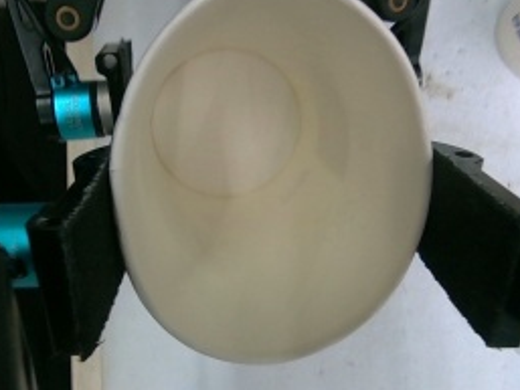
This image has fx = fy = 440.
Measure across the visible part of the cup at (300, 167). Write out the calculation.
Physical size ≈ 6.7 cm
Edges: (112, 167), (429, 167)
Size in the image = 429 - 112 = 317 px
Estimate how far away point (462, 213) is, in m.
0.086
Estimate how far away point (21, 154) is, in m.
0.313
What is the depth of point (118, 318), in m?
0.198
